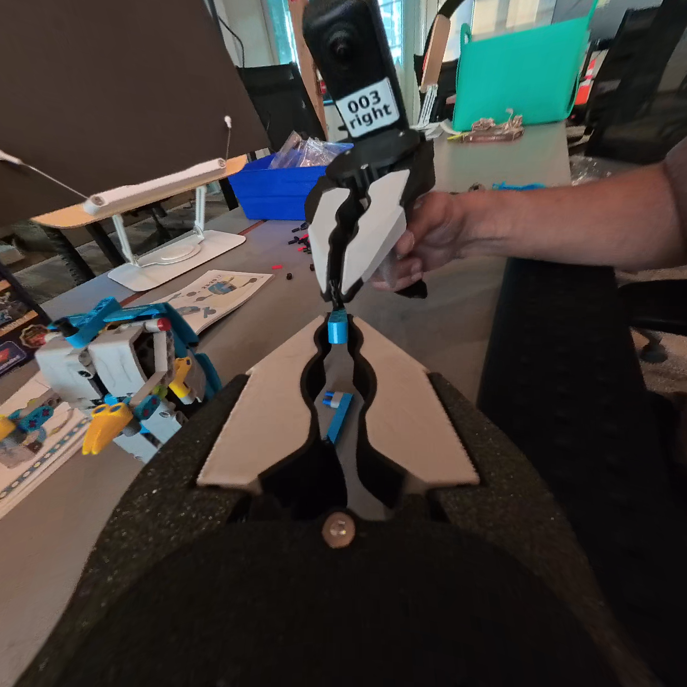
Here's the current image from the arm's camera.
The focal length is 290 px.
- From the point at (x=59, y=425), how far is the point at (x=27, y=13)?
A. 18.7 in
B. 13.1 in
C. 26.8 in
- A
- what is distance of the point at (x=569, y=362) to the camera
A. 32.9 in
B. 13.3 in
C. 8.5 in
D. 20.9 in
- C
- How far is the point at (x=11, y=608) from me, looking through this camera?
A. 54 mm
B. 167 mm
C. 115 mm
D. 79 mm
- B
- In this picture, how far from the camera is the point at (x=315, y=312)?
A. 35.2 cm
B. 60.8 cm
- A
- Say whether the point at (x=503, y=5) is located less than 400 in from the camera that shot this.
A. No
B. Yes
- B
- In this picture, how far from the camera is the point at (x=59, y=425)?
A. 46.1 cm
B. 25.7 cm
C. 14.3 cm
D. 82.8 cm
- B
